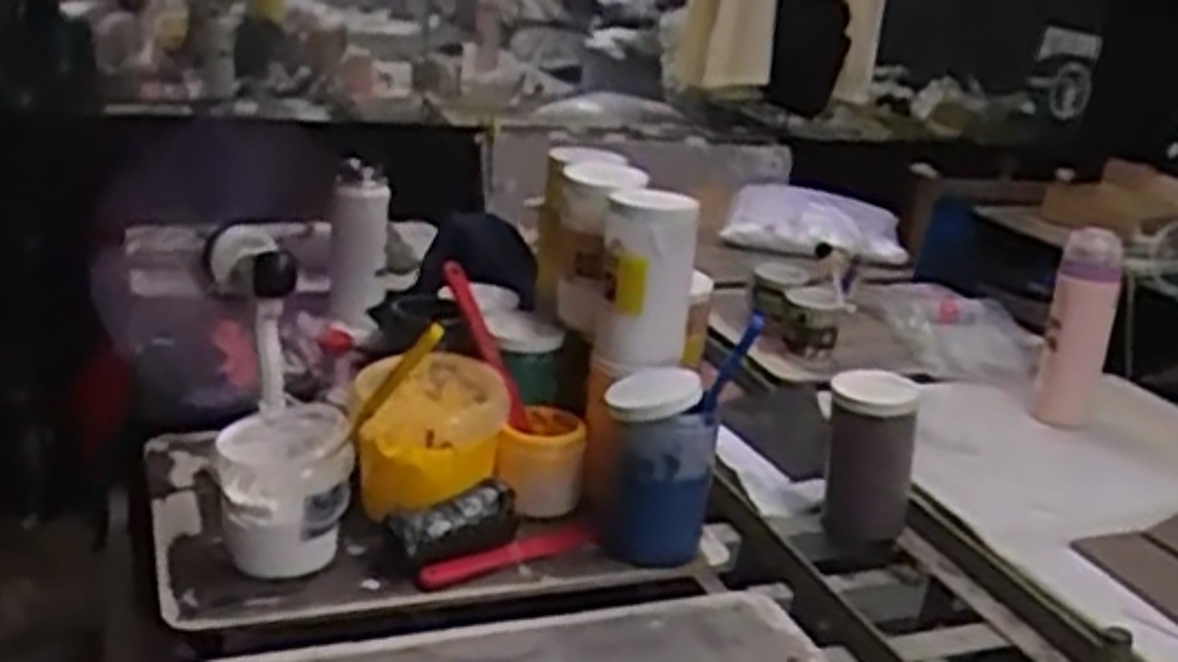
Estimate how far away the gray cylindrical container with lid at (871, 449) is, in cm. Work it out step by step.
Opposite edges: (876, 369), (865, 552)
Real span ~ 20.5 cm
Span in pixels = sqrt((876 - 865)**2 + (552 - 369)**2) = 183 px
Focal length ~ 1230 px
Depth = focal length * real span / span in pixels = 1230 * 20.5 / 183 = 137.8 cm
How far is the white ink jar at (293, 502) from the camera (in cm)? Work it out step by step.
Opposite edges: (287, 406), (287, 578)
Real span ~ 16.9 cm
Span in pixels = 578 - 406 = 172 px
Depth = focal length * real span / span in pixels = 1230 * 16.9 / 172 = 120.9 cm
